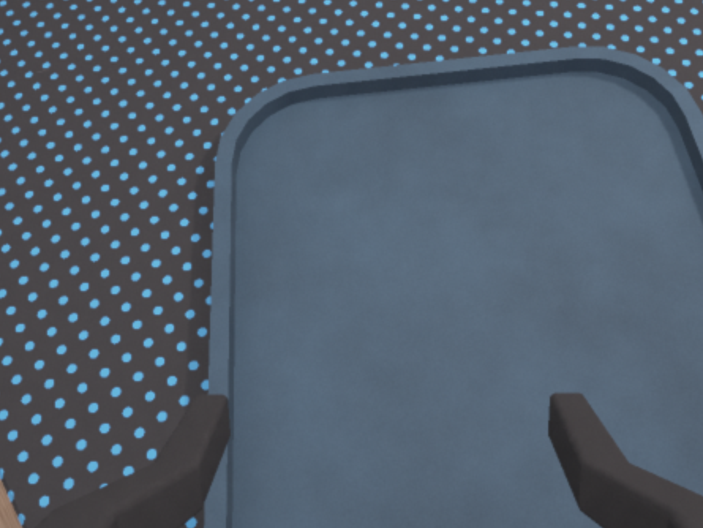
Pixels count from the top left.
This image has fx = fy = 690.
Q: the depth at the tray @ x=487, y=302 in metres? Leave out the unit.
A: 0.248
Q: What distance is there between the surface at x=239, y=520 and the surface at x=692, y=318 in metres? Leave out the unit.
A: 0.167
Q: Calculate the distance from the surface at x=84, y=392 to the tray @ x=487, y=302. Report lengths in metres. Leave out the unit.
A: 0.146
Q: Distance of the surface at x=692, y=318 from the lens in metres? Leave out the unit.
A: 0.239
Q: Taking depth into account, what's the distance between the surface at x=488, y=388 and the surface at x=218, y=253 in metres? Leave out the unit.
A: 0.108
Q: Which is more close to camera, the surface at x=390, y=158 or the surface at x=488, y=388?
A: surface at x=488, y=388
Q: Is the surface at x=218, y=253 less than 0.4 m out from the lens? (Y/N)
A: Y
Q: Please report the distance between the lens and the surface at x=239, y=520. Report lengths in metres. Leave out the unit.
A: 0.223
